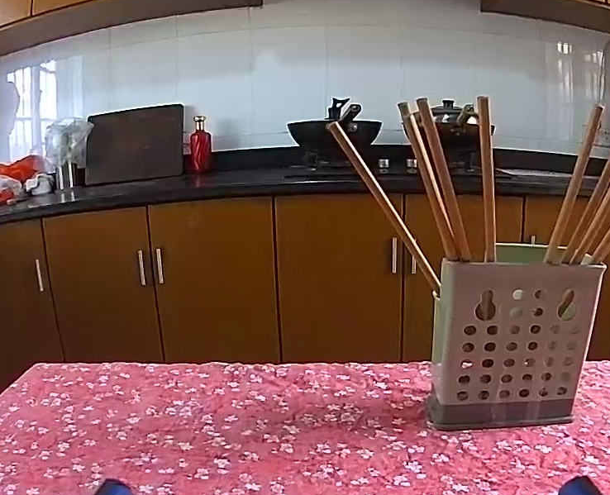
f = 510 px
[INFO] wok pixel: column 315, row 135
[INFO] distance the spot at pixel column 178, row 483 to the beige perforated utensil holder located at column 517, row 343: 0.28 m
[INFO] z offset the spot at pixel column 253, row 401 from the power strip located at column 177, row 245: Power strip not found
[INFO] dark kitchen counter position in the image: column 269, row 186
[INFO] chopping board position in the image: column 134, row 145
